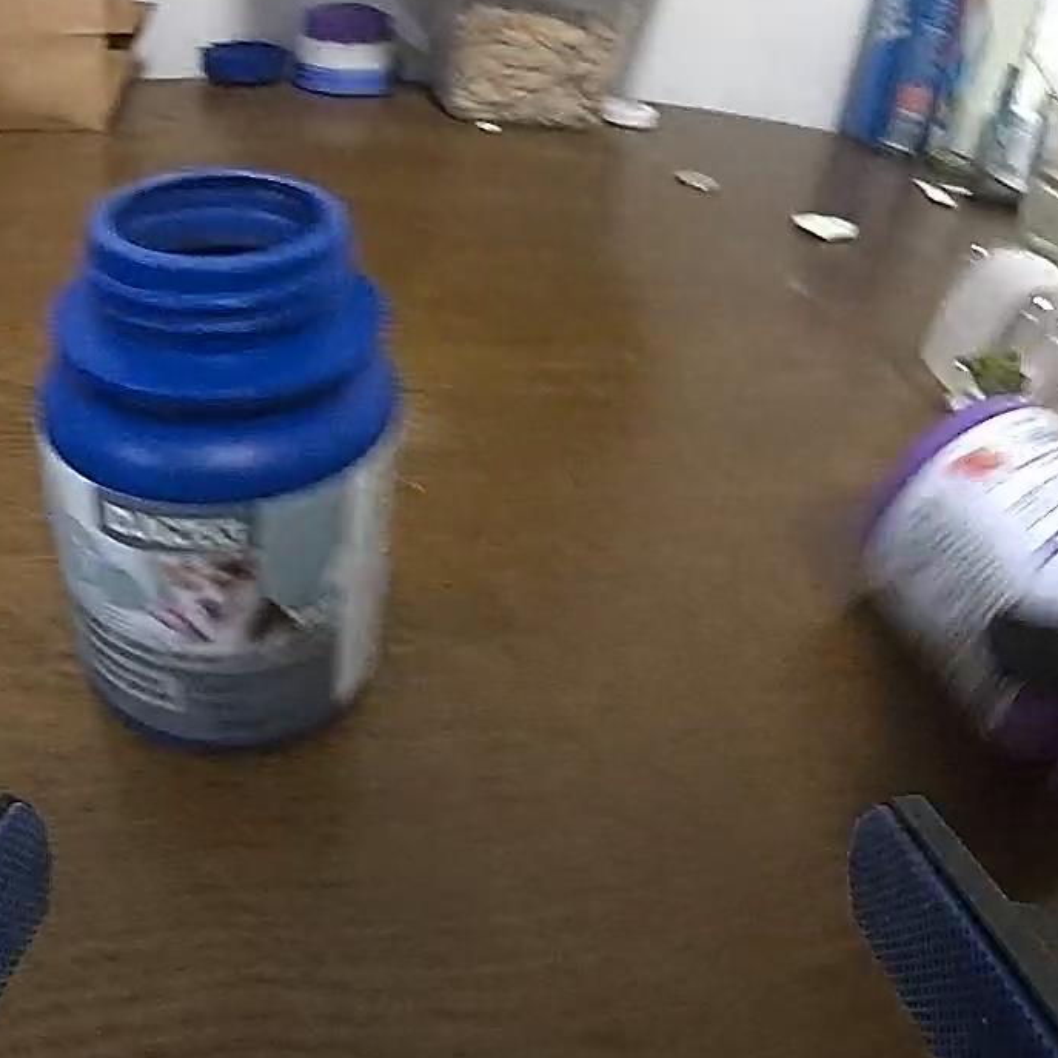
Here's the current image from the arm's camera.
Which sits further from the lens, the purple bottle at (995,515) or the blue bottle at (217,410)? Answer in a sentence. Comparing the blue bottle at (217,410) with the purple bottle at (995,515), the object at greater depth is the purple bottle.
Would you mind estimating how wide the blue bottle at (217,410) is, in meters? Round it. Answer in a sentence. The breadth of the blue bottle at (217,410) is about 0.06 metres.
